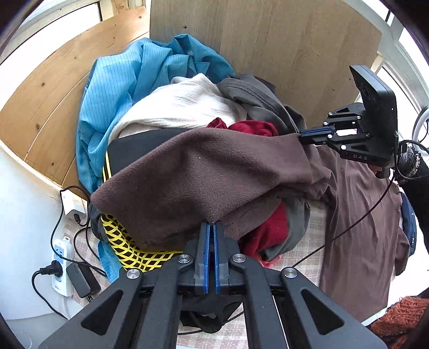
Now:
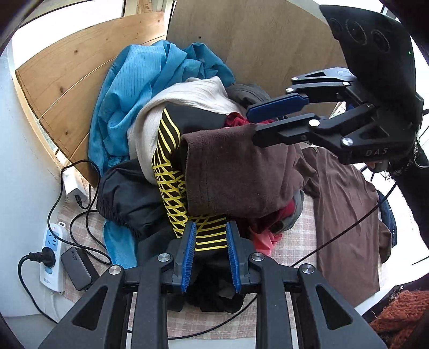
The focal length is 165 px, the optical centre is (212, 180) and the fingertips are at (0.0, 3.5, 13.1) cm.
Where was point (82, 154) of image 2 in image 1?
[73, 178]
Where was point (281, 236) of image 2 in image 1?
[279, 258]
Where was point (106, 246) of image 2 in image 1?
[102, 262]
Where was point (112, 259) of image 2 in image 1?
[107, 273]
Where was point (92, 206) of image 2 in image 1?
[89, 224]
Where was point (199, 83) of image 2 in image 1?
[177, 87]
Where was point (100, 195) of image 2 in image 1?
[90, 218]
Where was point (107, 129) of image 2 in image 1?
[88, 154]
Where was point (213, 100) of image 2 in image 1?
[194, 106]
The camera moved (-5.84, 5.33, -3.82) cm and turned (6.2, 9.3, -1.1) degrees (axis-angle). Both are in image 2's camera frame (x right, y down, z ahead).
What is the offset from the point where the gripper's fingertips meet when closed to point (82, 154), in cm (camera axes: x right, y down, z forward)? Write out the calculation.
Same point in image 1: (73, 178)
Lens distortion: too large to triangulate
Depth ≈ 20.4 cm
Right of the camera ≈ -21.1 cm
Down from the camera ≈ -4.3 cm
From the fingertips = (right, down, depth) - fingertips = (-21.1, -4.3, 20.4) - (0.0, 3.5, 13.1) = (-21.1, -7.8, 7.3) cm
If I closed now, would that point be between the fingertips? no
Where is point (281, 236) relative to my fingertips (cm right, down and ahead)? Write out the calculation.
Same point in image 1: (279, 258)
Lens distortion: too large to triangulate
Depth ≈ 27.8 cm
Right of the camera ≈ 13.0 cm
Down from the camera ≈ 10.4 cm
From the fingertips = (right, down, depth) - fingertips = (13.0, 10.4, 27.8) - (0.0, 3.5, 13.1) = (13.0, 6.9, 14.7) cm
If I closed now, would that point be between the fingertips? no
